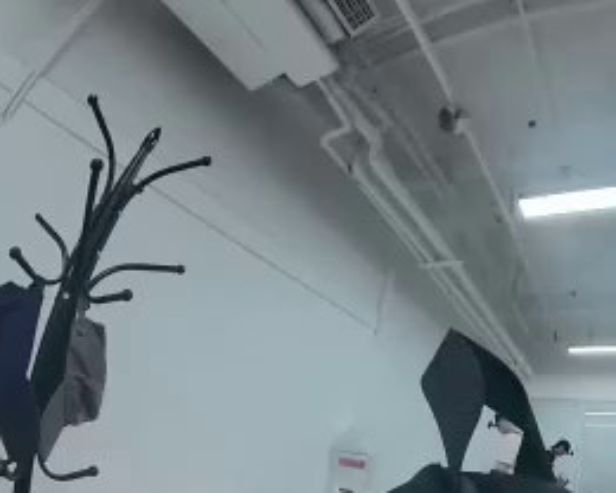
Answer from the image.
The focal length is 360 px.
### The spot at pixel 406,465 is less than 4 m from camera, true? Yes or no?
Yes

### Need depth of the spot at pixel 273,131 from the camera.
The camera is 2.44 m from the spot at pixel 273,131.

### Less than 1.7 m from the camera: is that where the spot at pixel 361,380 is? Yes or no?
No

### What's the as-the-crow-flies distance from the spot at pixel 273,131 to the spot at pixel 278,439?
Close to 1.88 m.

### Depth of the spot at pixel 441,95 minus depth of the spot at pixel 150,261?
My estimate is 0.80 m.

